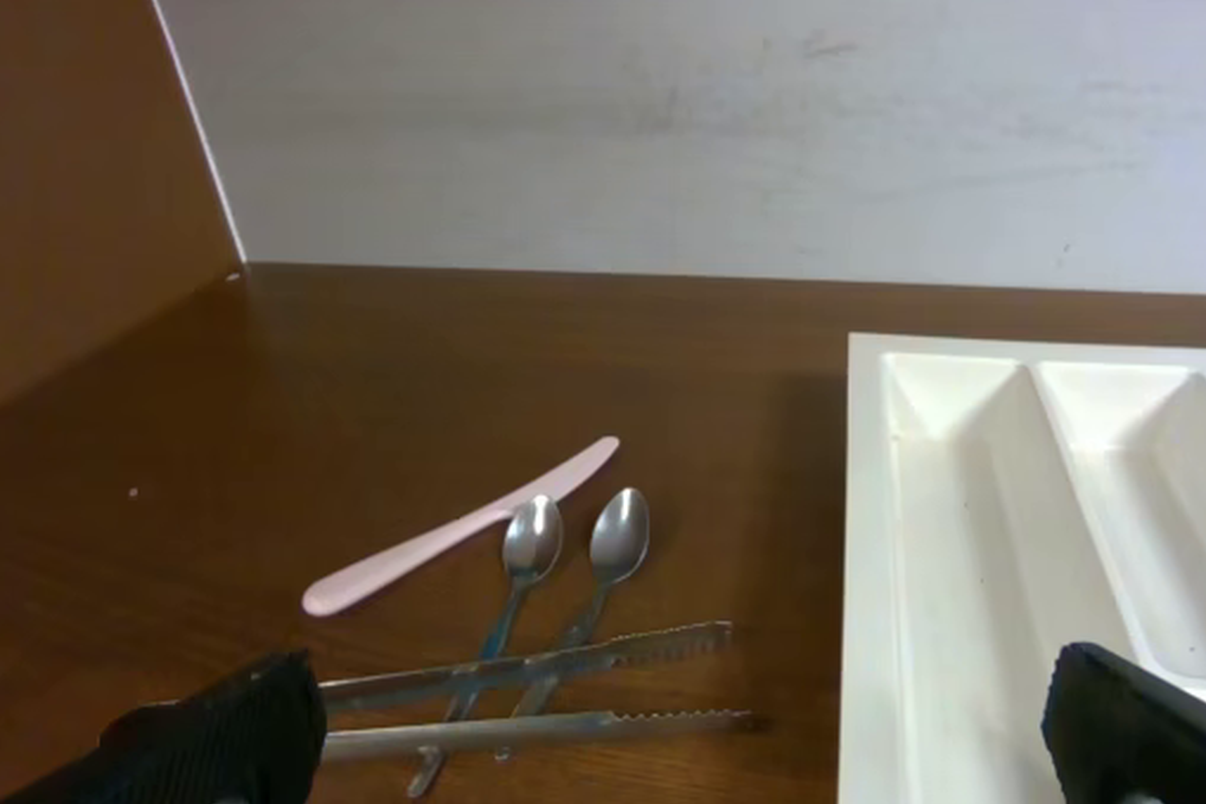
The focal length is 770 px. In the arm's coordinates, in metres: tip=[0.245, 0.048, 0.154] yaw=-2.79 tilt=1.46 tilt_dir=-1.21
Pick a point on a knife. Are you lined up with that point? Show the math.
Knife: at (342, 589)
Where the gripper would land if lowered vertically: below the picture
Gap right in the picture ≈ -0.163 m
Gap up in the picture ≈ 0.186 m
Picture right, in the arm's axes = (cos(yaw), sin(yaw)) = (cos(-2.79), sin(-2.79)) = (-0.939, -0.344)
Picture up, in the arm's axes = (-sin(yaw), cos(yaw)) = (0.344, -0.939)
Move = gap right × picture right + gap up × picture up = -0.163 × (-0.939, -0.344) + 0.186 × (0.344, -0.939) = (0.217, -0.119) m
Target = tip + move = (0.245, 0.048) + (0.217, -0.119) = (0.462, -0.071) m
Distance to move = √(0.217² + (-0.119)²) = 0.247 m
Lined up (within 0.02 m)? 0.247 ≥ 0.02, so no
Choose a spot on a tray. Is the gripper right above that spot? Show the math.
Tray: at (1169, 506)
Where the gripper would land if lowered vertically: below the picture
Gap right in the picture ≈ 0.229 m
Gap up in the picture ≈ 0.233 m
Picture right, in the arm's axes = (cos(yaw), sin(yaw)) = (cos(-2.79), sin(-2.79)) = (-0.939, -0.344)
Picture up, in the arm's axes = (-sin(yaw), cos(yaw)) = (0.344, -0.939)
Move = gap right × picture right + gap up × picture up = 0.229 × (-0.939, -0.344) + 0.233 × (0.344, -0.939) = (-0.135, -0.298) m
Target = tip + move = (0.245, 0.048) + (-0.135, -0.298) = (0.110, -0.250) m
Distance to move = √((-0.135)² + (-0.298)²) = 0.327 m
Lined up (within 0.02 m)? 0.327 ≥ 0.02, so no
